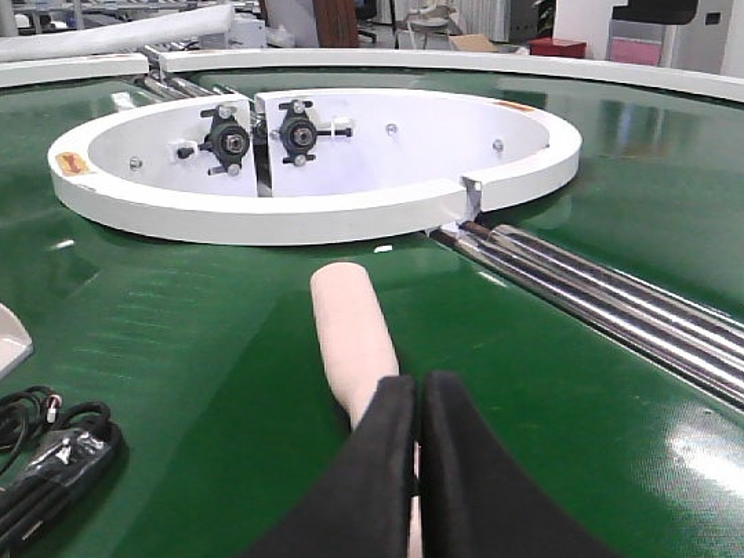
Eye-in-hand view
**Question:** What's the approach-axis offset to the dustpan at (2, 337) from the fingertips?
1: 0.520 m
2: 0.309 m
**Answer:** 2

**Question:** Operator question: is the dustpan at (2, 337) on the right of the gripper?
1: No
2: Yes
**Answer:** 1

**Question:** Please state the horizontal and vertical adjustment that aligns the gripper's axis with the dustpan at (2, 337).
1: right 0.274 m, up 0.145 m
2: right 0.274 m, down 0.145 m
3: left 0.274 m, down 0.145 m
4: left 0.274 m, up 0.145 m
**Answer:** 3

